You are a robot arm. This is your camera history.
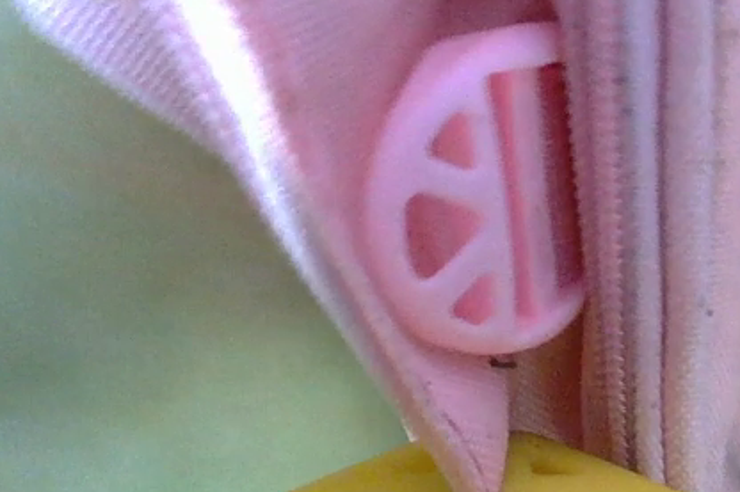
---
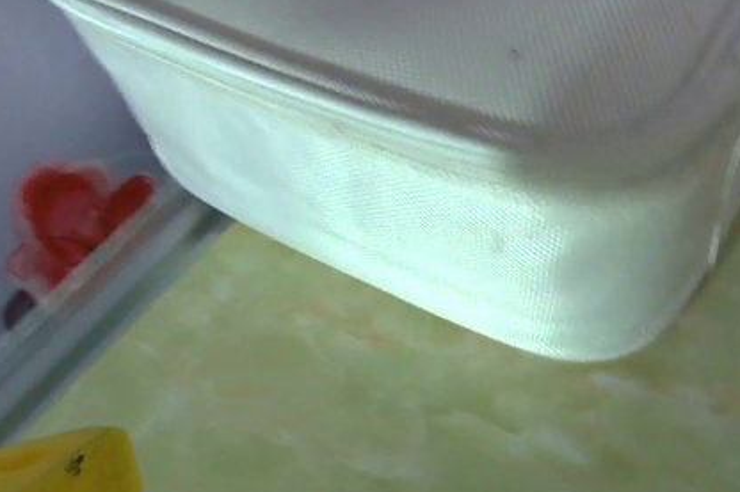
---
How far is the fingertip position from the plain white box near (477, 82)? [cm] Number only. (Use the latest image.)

8.2

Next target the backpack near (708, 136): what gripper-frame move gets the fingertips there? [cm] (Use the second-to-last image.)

2.2 right, 4.5 up, 0.4 back

